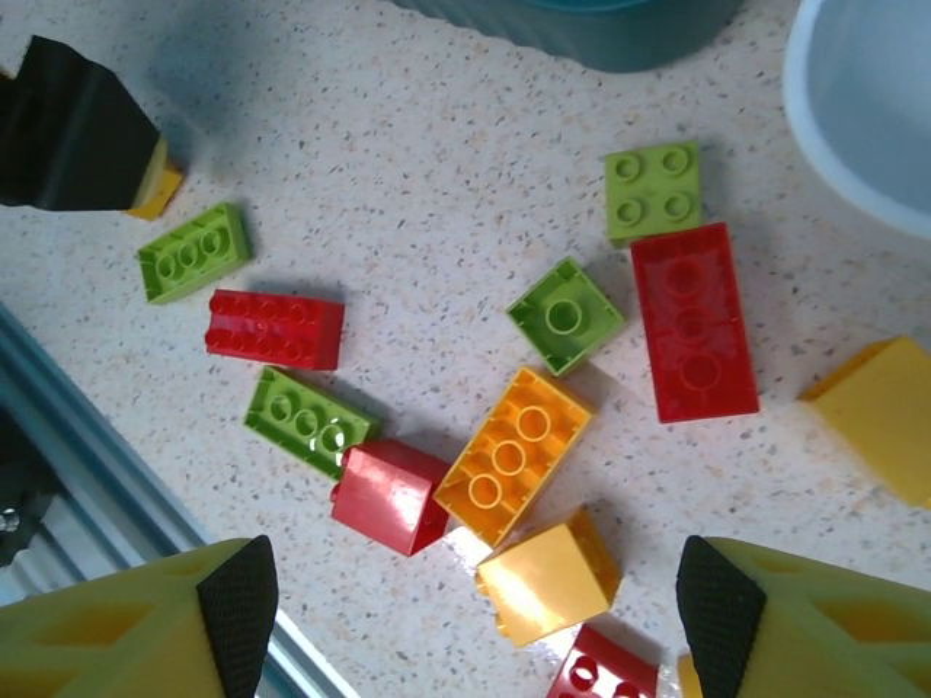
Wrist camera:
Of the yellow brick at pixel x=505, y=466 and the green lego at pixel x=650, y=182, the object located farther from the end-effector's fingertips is the green lego.
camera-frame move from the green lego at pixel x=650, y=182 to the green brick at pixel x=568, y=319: 2.8 centimeters to the left, 4.8 centimeters down and 0.9 centimeters forward
